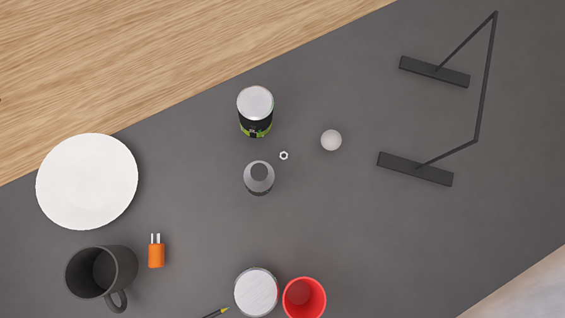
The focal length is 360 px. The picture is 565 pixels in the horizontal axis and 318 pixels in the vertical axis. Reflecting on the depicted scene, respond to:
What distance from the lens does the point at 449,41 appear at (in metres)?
0.82

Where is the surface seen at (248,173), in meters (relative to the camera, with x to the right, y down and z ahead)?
(-0.059, 0.026, 0.617)

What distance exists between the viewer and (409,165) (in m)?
0.74

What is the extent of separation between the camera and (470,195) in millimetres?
744

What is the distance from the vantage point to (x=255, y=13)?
6.046 ft

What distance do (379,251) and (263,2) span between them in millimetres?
1557

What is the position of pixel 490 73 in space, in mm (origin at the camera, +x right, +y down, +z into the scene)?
(476, -195, 813)

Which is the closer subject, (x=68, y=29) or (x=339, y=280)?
(x=339, y=280)

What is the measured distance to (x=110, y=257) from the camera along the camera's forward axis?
66.6cm

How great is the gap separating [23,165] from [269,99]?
1490 millimetres

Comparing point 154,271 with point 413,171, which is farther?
point 413,171

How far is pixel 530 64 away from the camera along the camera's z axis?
0.83m

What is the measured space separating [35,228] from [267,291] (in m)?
0.45

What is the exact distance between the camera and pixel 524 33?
0.84 metres

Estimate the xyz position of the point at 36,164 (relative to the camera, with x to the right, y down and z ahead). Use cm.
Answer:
(-110.4, 2.7, 159.5)

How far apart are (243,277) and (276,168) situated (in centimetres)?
22.2

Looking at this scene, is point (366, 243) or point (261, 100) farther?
point (366, 243)

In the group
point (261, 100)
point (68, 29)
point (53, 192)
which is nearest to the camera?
point (261, 100)

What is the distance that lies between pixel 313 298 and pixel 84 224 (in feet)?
1.46

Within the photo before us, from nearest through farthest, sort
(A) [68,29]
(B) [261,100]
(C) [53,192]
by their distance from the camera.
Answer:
1. (B) [261,100]
2. (C) [53,192]
3. (A) [68,29]

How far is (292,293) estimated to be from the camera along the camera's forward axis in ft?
2.21

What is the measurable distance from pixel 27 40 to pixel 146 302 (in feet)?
5.52

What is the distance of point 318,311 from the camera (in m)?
0.59
